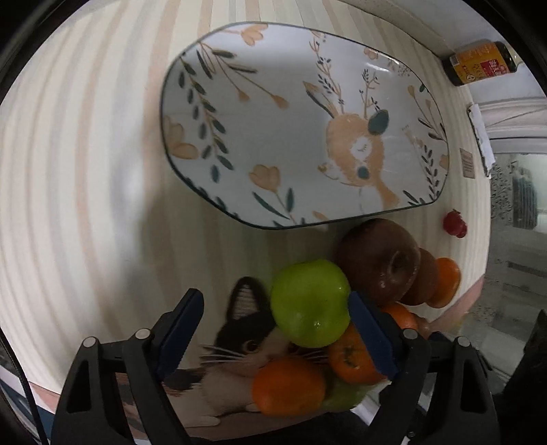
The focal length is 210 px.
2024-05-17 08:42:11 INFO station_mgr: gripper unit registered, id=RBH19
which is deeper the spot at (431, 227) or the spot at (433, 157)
I'd go with the spot at (431, 227).
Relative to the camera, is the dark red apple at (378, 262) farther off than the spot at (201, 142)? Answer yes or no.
Yes.
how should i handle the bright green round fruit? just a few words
grip it gently, don't squeeze
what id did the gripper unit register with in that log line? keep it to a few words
RBH19
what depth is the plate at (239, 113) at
The camera is 0.113 m from the plate at (239, 113).
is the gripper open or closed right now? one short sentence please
the gripper is open.
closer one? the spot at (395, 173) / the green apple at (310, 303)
The green apple at (310, 303) is closer to the camera.
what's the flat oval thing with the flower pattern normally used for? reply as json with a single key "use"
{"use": "serving or holding food"}
